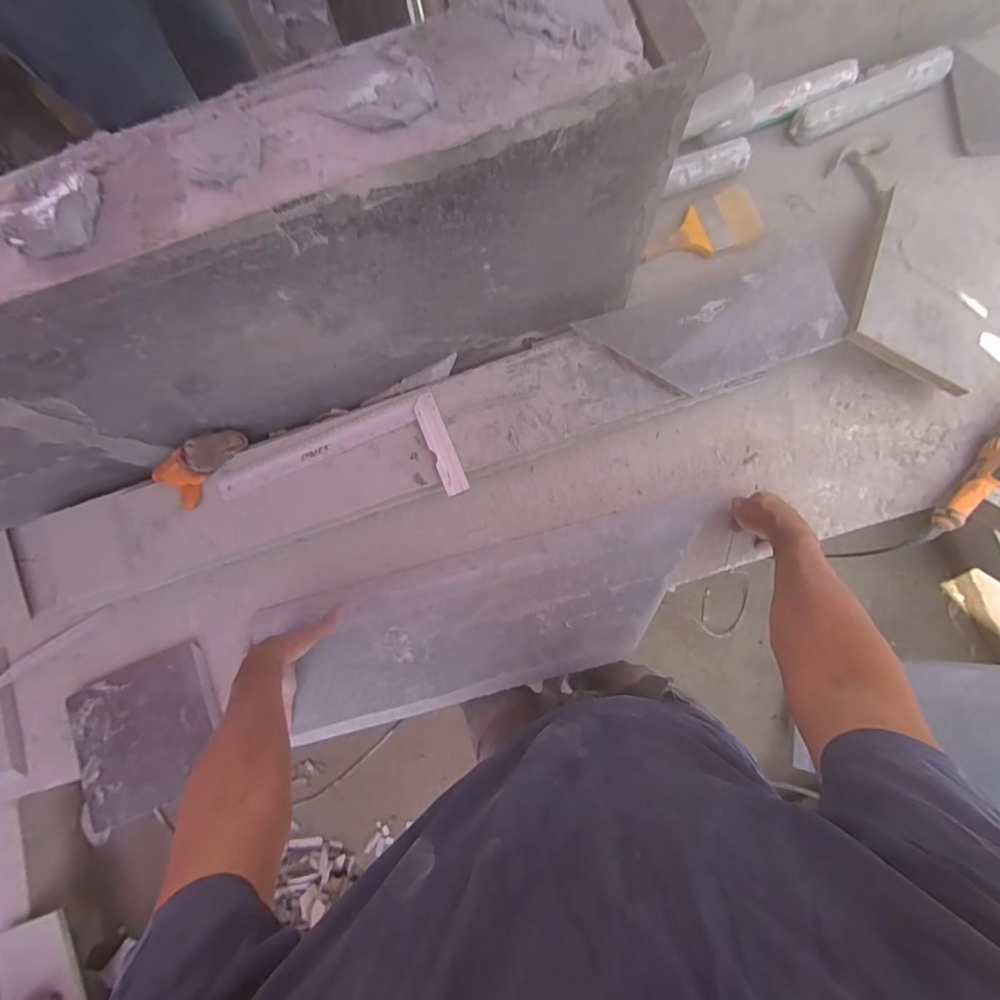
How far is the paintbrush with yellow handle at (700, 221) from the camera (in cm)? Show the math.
Endpoints: (644, 260), (756, 208)
True span ≈ 20.3 cm
Span in pixels = √((756 - 644)² + (260 - 208)²) = 123 px
Focal length ≈ 440 px
Depth = focal length · true span / span in pixels = 440 · 20.3 / 123 = 72.6 cm
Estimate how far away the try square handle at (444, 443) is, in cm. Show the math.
Endpoints: (420, 394), (459, 494)
True span ≈ 15.8 cm
Span in pixels = √((459 - 420)² + (494 - 394)²) = 107 px
Depth = focal length · true span / span in pixels = 440 · 15.8 / 107 = 65.0 cm
